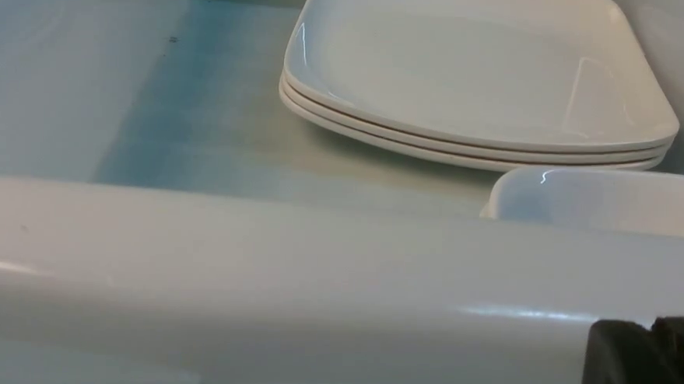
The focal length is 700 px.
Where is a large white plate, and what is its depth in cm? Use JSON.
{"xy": [503, 68], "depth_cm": 48.7}
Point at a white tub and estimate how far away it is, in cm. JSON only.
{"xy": [140, 324], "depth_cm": 12.4}
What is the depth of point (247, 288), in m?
0.123
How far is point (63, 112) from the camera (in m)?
0.348
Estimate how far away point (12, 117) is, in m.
0.302
